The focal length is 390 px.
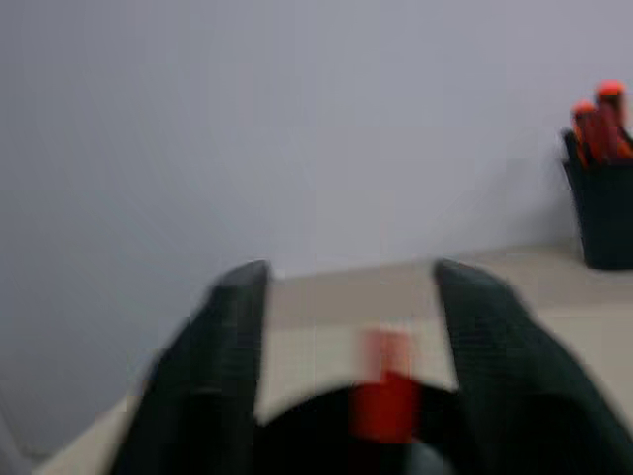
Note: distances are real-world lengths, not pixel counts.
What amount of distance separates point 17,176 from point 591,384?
105.1cm

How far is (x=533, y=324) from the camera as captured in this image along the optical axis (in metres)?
0.071

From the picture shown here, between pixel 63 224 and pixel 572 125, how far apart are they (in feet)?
3.078

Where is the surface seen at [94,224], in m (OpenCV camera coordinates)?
(-0.460, -0.031, 0.804)

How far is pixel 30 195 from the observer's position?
0.837 m

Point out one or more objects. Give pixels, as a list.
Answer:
- cup [336,439]

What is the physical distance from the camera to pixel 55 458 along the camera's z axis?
13.09 inches

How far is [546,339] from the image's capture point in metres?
0.068

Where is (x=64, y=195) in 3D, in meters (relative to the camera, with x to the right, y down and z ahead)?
(-0.531, -0.092, 0.817)

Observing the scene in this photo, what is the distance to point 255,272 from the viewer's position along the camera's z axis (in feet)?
0.295

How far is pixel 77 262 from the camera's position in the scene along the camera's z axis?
838 millimetres

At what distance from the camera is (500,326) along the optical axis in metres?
0.069

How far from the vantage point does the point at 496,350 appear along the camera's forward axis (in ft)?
0.221

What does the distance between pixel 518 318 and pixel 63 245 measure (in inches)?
38.15
